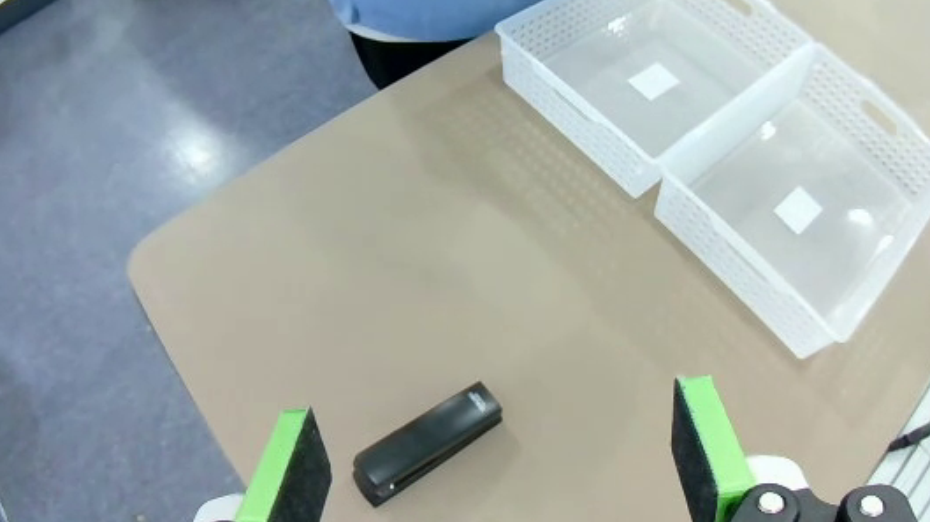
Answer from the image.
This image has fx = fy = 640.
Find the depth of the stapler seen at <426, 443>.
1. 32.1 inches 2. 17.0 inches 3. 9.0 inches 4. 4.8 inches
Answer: 2
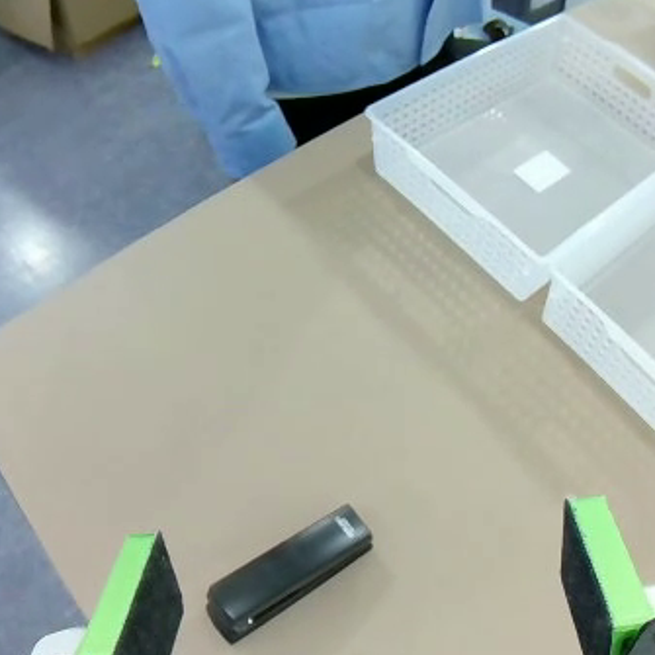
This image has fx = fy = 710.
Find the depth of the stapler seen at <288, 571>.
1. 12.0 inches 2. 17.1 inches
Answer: 2
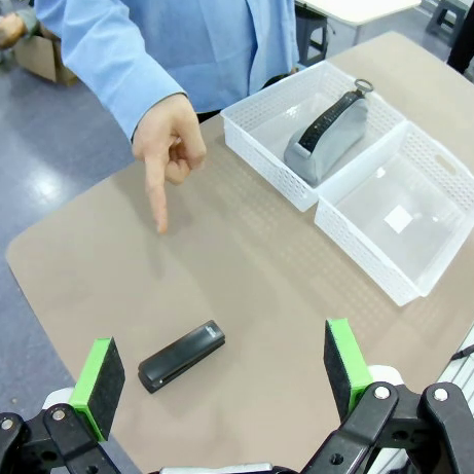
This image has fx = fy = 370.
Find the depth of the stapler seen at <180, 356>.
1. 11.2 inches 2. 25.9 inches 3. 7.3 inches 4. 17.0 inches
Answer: 4
